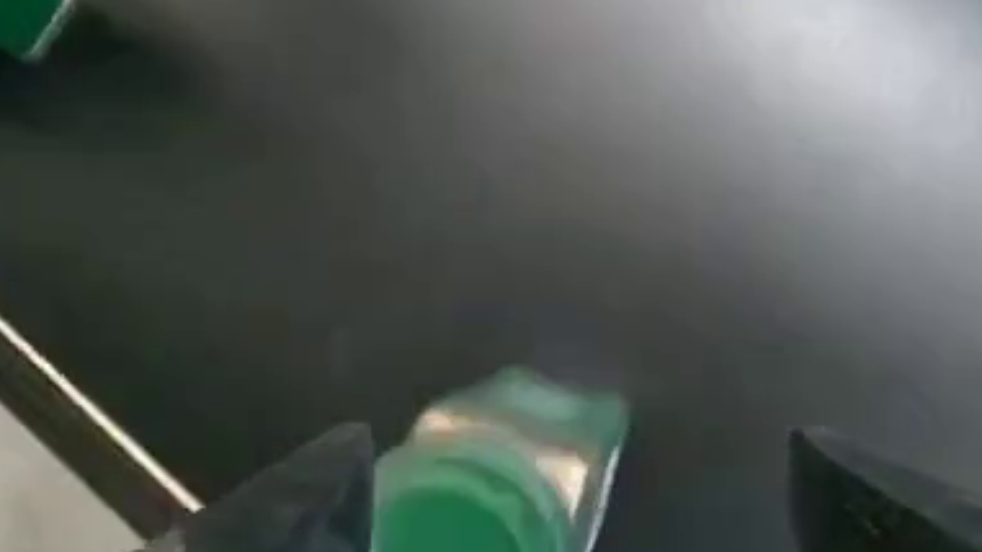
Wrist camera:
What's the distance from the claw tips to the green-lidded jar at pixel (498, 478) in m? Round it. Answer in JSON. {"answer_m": 0.05}
